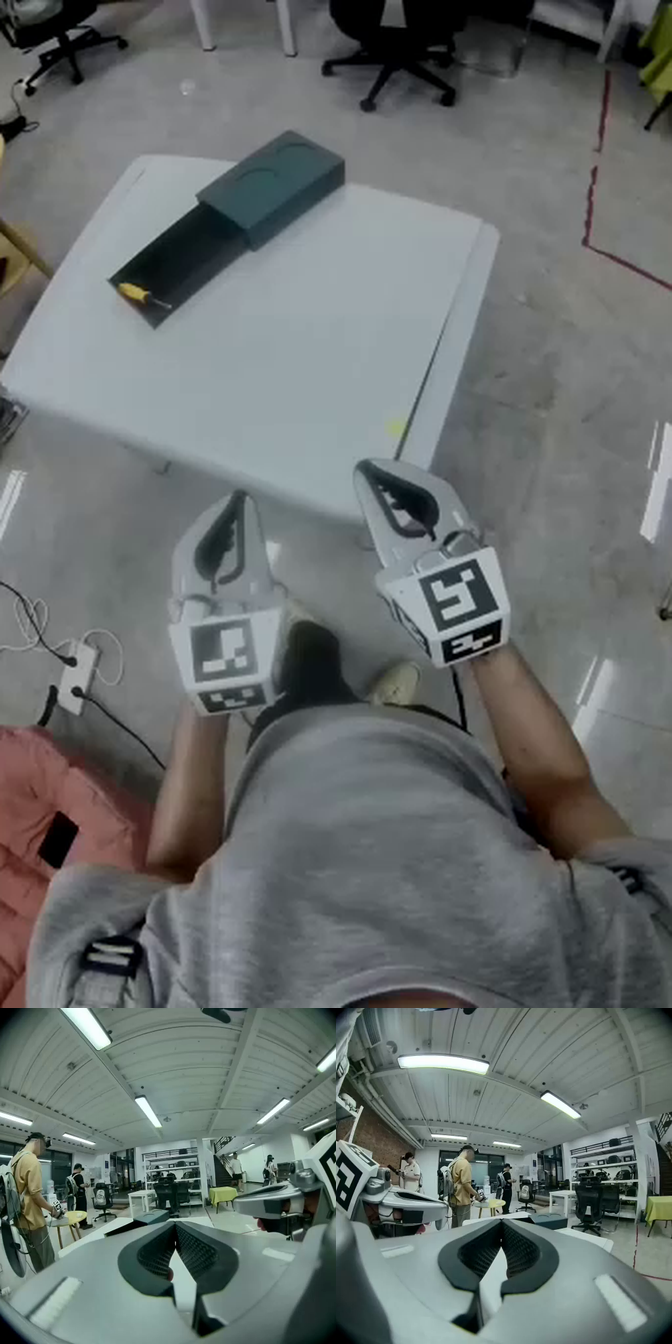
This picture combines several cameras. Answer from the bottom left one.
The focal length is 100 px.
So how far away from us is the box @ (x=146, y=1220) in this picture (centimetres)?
Approx. 62 centimetres
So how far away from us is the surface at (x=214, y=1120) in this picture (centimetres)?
Approx. 260 centimetres
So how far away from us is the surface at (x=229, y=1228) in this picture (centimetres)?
Approx. 170 centimetres
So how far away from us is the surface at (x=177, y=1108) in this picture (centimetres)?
Approx. 227 centimetres
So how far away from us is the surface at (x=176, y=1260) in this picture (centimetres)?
Approx. 34 centimetres
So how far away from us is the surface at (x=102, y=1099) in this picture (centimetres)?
Approx. 160 centimetres
